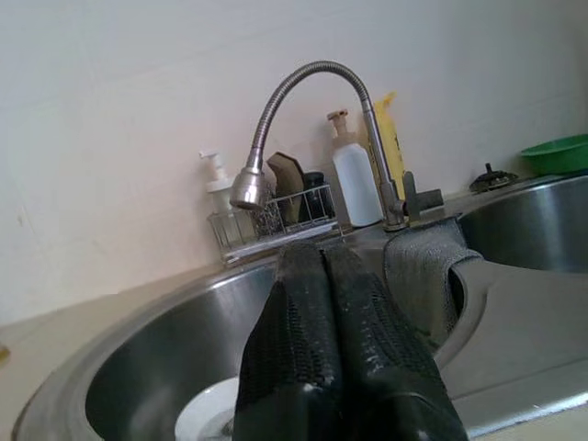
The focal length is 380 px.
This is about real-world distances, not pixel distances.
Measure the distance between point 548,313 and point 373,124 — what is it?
34.1 centimetres

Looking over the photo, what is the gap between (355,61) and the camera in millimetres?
618

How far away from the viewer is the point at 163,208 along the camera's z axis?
2.055 ft

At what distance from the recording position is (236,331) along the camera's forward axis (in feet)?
1.715

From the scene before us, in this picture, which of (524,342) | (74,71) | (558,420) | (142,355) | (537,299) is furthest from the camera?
(74,71)

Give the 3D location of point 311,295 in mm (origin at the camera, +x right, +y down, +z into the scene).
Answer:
(3, 14, 69)

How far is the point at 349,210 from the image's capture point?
0.593 meters

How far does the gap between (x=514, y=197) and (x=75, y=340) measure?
631mm

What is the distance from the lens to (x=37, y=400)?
32.0 cm

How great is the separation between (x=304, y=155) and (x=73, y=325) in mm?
426

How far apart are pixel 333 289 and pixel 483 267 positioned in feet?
1.039

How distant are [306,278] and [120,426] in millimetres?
359

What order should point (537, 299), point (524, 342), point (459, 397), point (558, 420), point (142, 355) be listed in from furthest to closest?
point (142, 355), point (537, 299), point (524, 342), point (459, 397), point (558, 420)

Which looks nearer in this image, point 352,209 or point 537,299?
point 537,299

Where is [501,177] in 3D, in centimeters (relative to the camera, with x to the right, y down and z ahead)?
(33.9, -7.2, 61.8)

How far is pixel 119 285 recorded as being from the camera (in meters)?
0.638

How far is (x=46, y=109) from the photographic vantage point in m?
0.593

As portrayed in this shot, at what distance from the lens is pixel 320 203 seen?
590 millimetres

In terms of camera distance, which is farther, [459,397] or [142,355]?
[142,355]

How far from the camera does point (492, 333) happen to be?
0.240 meters

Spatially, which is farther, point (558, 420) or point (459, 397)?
point (459, 397)

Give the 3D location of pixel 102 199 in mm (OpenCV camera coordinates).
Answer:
(-319, -35, 617)
